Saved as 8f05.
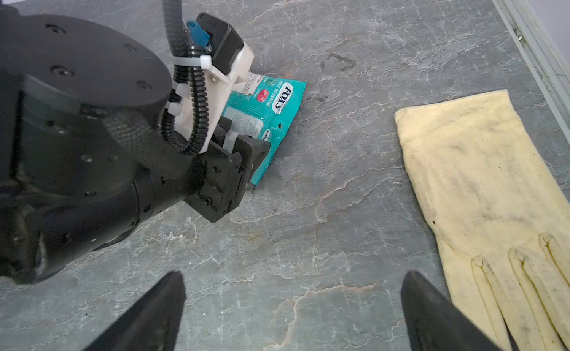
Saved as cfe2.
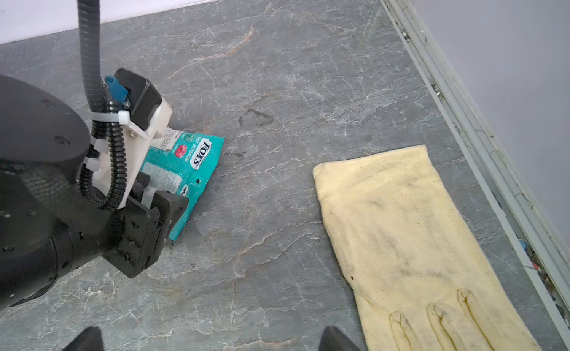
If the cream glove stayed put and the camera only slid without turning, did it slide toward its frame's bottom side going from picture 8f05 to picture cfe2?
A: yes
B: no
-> B
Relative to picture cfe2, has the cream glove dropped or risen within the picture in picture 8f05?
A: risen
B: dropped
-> A
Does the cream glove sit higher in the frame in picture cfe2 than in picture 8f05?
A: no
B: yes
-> A
